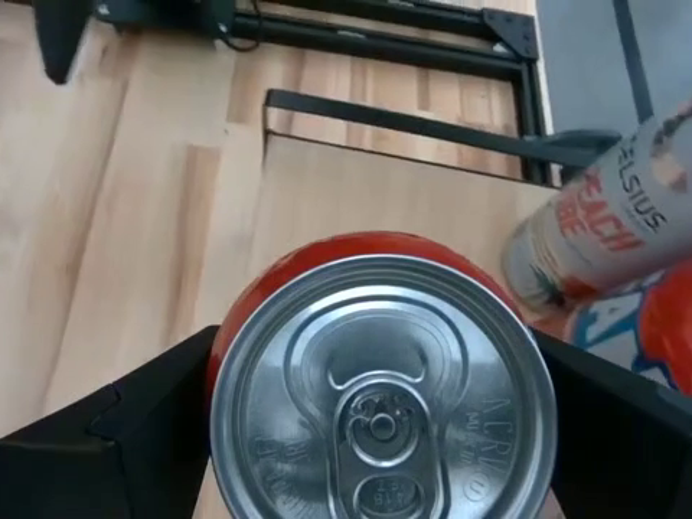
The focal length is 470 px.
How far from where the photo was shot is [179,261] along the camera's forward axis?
376mm

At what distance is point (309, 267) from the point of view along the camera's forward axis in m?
0.076

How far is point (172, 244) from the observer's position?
1.247 feet

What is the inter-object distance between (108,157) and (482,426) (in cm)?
40.8

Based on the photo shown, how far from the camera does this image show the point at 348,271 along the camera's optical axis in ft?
0.250

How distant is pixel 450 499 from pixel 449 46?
0.501 m

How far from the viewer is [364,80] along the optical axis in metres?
0.477

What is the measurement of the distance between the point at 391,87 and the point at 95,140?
0.936 feet

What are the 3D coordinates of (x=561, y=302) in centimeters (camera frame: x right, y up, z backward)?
(10.6, -2.1, -23.3)

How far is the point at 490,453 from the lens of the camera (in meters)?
0.076

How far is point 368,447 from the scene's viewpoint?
0.073 m

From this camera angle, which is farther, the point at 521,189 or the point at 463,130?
the point at 521,189

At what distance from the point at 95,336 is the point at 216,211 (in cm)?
13.7

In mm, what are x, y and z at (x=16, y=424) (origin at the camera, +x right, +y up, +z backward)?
(-230, -115, -314)

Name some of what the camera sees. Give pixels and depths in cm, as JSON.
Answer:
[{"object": "red can", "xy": [382, 381], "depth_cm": 7.5}, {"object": "pale can", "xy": [649, 203], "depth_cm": 16.8}]

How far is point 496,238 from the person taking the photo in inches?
10.65

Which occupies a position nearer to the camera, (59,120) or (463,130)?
(463,130)

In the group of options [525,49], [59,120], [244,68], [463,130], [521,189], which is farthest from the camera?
[525,49]
